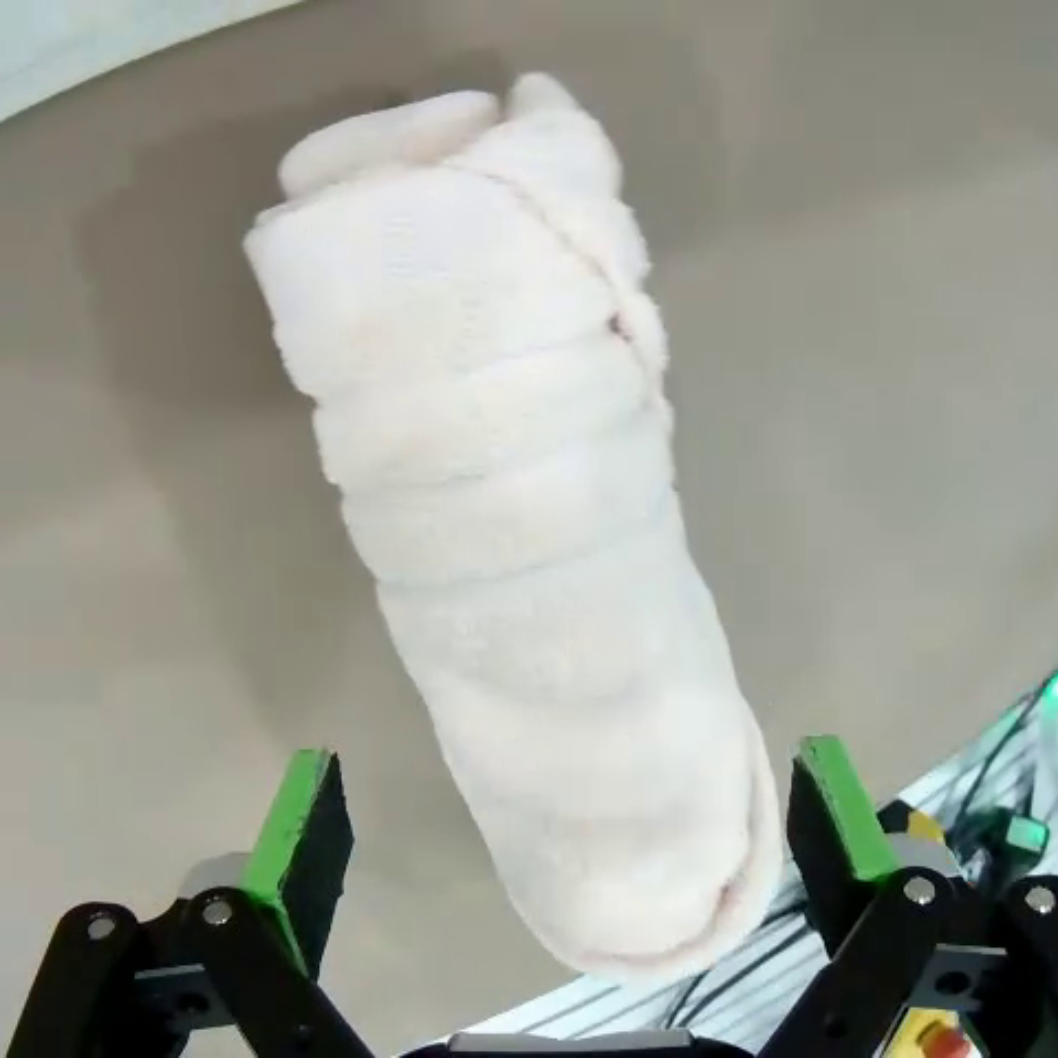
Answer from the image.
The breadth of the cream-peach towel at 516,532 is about 6.5 centimeters.
